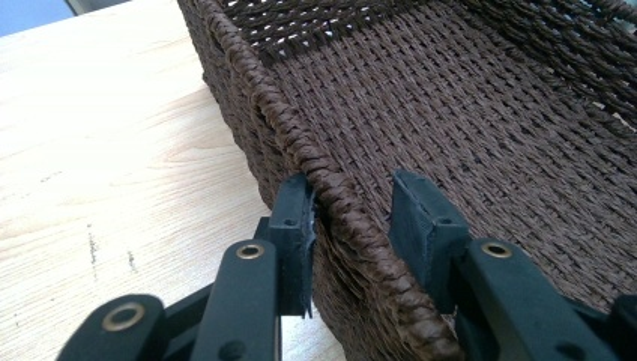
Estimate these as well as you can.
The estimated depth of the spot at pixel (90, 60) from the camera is 0.304 m.
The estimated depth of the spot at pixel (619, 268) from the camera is 0.191 m.
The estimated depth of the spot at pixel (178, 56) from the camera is 0.307 m.
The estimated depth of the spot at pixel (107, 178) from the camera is 0.232 m.
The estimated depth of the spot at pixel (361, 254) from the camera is 0.078 m.
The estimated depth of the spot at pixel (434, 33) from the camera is 0.299 m.
